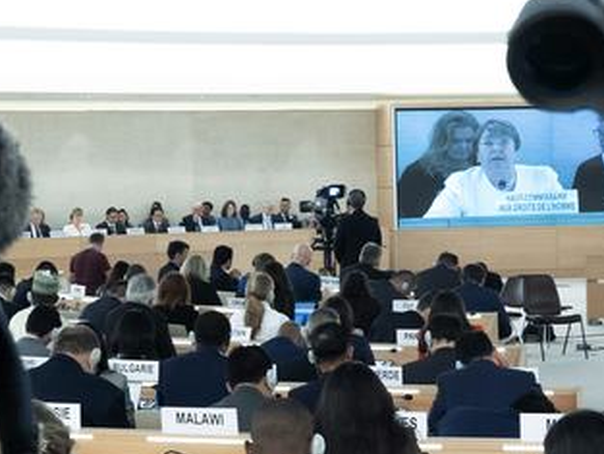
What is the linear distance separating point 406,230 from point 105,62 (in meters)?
4.67

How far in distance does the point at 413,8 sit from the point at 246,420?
1279 centimetres

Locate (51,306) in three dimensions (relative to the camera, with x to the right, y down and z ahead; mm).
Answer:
(-1754, 552, 10273)

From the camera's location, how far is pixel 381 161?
2090cm

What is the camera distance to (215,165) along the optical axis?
22241 millimetres

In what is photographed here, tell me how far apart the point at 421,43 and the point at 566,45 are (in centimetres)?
1827

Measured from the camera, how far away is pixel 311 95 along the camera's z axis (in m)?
21.1

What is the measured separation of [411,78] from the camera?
21.0 m

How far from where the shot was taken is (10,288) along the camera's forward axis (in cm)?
1084

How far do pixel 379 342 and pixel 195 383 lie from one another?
134 inches

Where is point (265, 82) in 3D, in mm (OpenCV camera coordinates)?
(-525, -2022, 20758)

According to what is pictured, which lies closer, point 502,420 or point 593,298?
point 502,420

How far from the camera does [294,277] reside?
1358cm

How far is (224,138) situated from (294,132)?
105 cm

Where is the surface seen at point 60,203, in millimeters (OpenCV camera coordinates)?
(-3518, -337, 21436)

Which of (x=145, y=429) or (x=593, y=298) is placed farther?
(x=593, y=298)

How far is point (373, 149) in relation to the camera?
22464mm

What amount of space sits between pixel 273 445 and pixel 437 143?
1553 centimetres

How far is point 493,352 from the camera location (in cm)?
847

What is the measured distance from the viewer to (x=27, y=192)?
130cm
